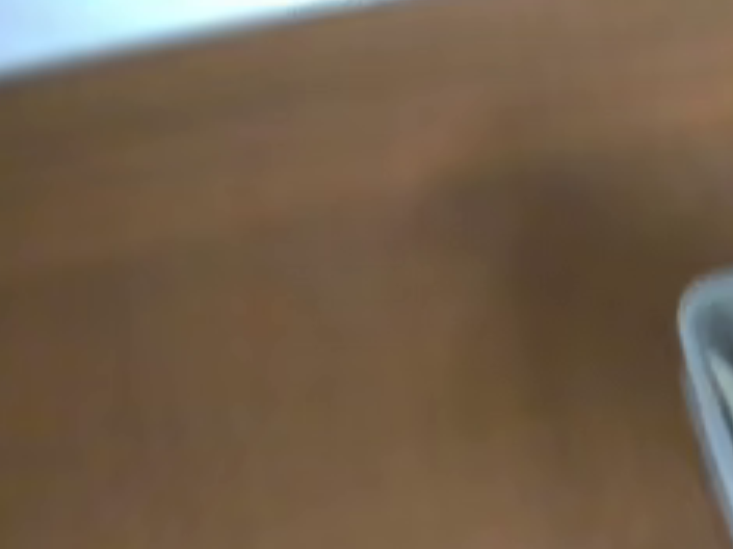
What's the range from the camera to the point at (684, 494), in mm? About 512mm
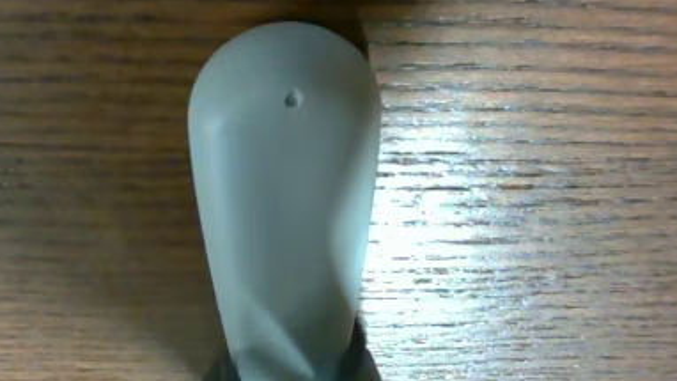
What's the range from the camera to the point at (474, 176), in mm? About 80mm
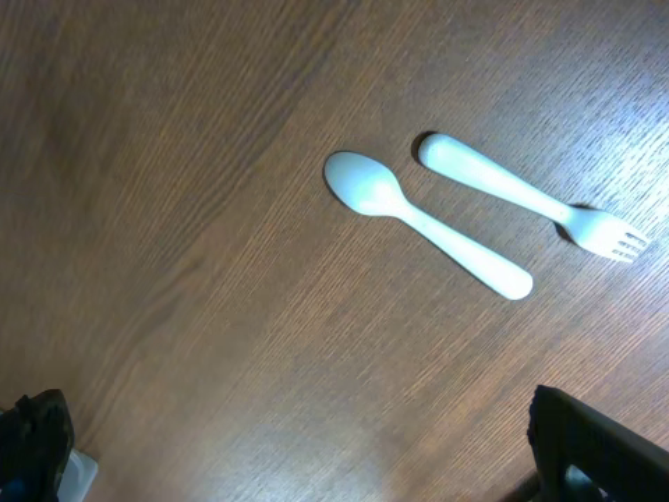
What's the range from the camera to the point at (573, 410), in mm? About 86mm
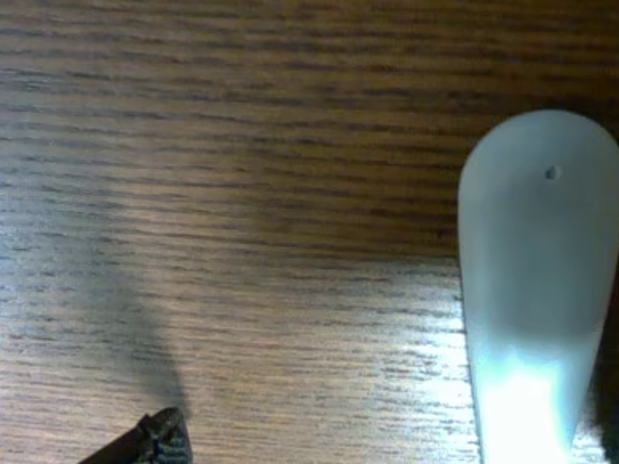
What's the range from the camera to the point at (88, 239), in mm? About 89mm
